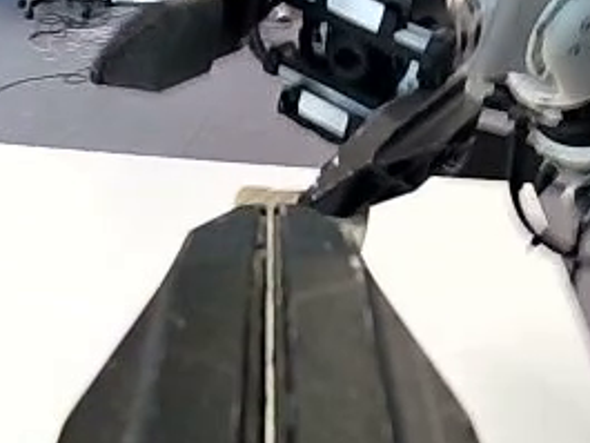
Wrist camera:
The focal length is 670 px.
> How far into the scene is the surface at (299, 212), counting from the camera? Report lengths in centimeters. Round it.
9 cm
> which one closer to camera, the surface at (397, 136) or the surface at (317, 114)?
The surface at (397, 136)
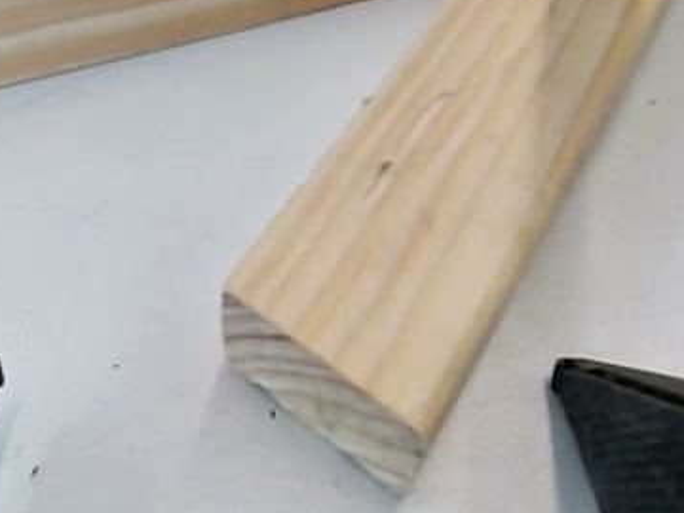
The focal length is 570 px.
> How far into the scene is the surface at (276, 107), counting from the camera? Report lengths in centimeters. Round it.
15 cm
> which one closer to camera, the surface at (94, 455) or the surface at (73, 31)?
The surface at (94, 455)
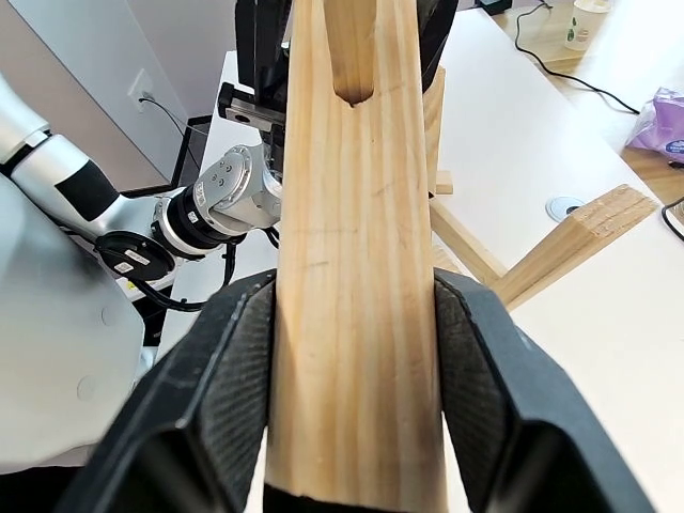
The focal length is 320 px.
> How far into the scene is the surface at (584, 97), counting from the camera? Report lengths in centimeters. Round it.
63 cm
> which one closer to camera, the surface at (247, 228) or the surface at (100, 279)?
The surface at (247, 228)
